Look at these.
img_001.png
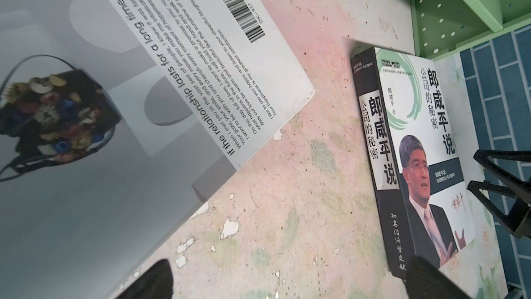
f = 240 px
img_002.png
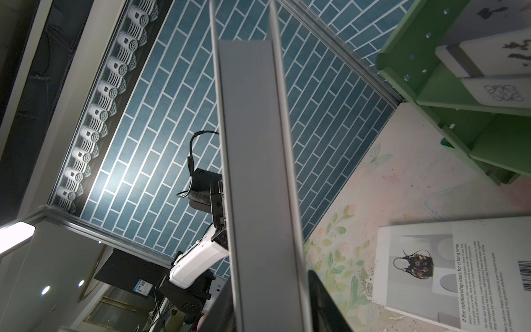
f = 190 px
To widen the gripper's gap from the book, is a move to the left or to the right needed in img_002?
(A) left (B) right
(A) left
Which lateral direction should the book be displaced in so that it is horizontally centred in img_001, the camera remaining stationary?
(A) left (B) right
(B) right
